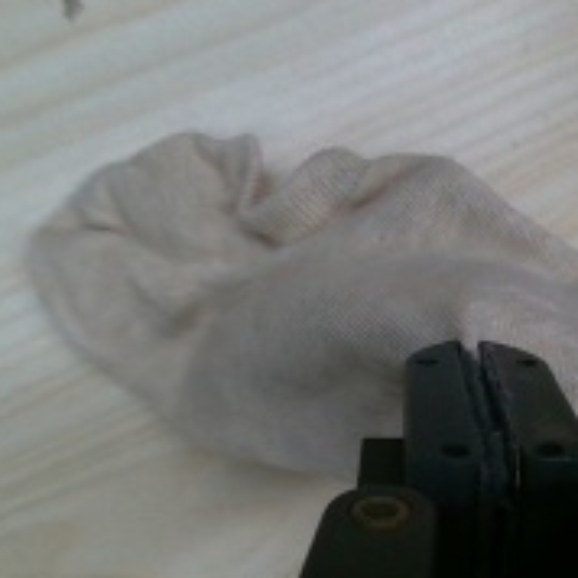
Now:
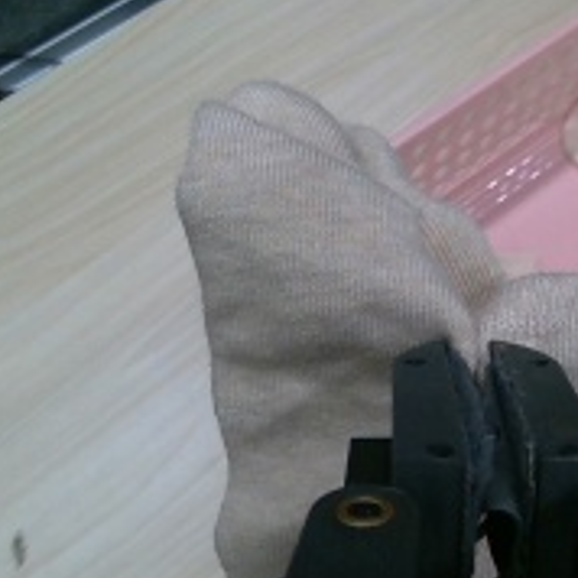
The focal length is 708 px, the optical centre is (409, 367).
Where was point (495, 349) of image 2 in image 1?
moved
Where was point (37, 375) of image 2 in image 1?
out of view
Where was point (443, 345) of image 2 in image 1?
moved
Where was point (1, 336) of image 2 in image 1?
out of view
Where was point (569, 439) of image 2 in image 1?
on the gripper
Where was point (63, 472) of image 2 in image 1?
out of view
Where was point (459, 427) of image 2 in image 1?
on the gripper
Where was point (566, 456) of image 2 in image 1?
on the gripper
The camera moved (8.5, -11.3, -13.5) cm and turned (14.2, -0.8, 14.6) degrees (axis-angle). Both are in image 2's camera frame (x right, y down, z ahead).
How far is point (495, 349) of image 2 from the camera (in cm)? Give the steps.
In image 1: it moved, so can't triangulate
Depth ≈ 12.0 cm
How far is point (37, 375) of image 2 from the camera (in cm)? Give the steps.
In image 1: out of view, so can't triangulate
Depth ≈ 35.6 cm
